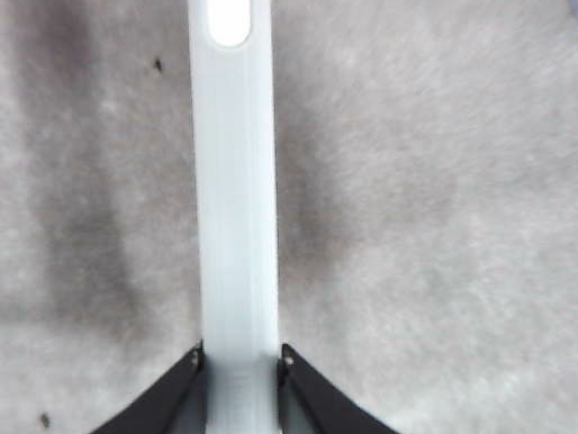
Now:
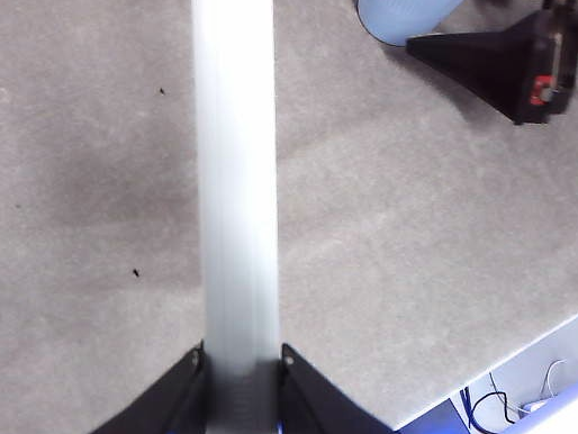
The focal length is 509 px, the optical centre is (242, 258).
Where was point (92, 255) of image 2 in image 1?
out of view
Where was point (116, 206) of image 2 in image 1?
[30, 286]
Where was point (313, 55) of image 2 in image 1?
[460, 38]
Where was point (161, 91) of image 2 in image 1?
[157, 65]
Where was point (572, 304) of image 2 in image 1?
out of view
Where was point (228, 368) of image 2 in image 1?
moved
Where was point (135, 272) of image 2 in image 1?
[45, 419]
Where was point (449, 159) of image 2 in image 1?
out of view
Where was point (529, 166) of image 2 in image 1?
out of view
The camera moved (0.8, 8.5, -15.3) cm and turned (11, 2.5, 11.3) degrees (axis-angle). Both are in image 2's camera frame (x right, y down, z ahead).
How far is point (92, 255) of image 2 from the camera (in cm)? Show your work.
Match in image 1: out of view, so can't triangulate
Estimated depth ≈ 29.9 cm
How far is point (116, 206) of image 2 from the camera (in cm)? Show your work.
Match in image 1: (30, 286)
Lens distortion: small
Without the rotation = (30, 286) rotated by (-11, -2.5, -11.3) degrees = (15, 434)
Shift in y = 434 − 206 = 228 px
Pixels from centre = 434 − 258 = 176 px
Depth = (focal length × move down − pixels from centre × move ahead) / shift = (509 × 8.5 − 176 × (-15.3)) / 228 = (4326.5 − (-2692.8)) / 228 = 7019.3 / 228 = 30.8 cm
